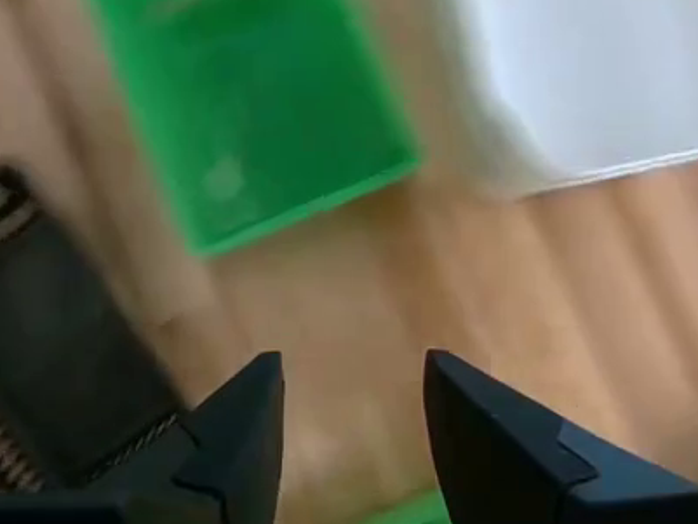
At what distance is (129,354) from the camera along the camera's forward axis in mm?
302

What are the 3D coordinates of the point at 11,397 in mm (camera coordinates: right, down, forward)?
(-186, 75, 294)

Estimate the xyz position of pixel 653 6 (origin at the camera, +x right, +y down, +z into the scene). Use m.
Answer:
(0.170, -0.143, 0.333)

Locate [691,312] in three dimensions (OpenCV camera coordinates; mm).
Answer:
(194, 29, 334)

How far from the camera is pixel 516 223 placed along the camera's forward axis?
32.9 cm

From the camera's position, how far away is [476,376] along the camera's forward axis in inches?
3.71

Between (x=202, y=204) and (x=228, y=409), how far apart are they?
0.249 meters

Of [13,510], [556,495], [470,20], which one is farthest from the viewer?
[470,20]

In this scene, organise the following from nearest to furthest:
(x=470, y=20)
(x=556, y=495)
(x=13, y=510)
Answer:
(x=13, y=510), (x=556, y=495), (x=470, y=20)

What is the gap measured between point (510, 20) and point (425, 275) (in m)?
0.151

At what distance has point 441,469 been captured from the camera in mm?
96

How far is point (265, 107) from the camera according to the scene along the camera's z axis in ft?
1.044

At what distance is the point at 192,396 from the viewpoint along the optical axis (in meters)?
0.304

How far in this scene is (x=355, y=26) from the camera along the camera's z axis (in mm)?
327

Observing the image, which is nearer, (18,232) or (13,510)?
(13,510)

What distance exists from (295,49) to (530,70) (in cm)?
13.2

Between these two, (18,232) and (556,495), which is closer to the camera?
(556,495)

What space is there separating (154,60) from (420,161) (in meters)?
0.160

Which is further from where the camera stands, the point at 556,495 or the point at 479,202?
the point at 479,202

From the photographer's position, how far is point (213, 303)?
309 mm

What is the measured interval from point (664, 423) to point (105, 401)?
312mm

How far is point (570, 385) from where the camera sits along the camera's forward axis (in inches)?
12.77

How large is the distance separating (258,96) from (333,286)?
0.376 feet
